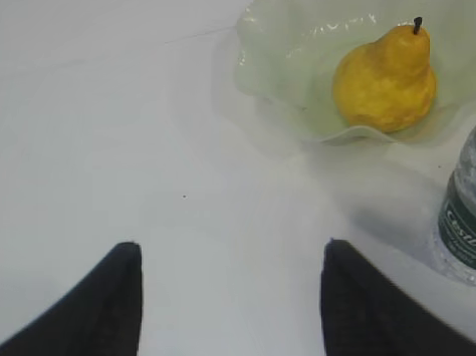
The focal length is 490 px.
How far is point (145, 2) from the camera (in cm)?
55.2
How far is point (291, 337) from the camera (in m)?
0.314
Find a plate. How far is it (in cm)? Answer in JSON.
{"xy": [301, 12], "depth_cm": 45.7}
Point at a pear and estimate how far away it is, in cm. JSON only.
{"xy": [387, 83], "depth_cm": 34.6}
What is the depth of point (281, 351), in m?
0.310
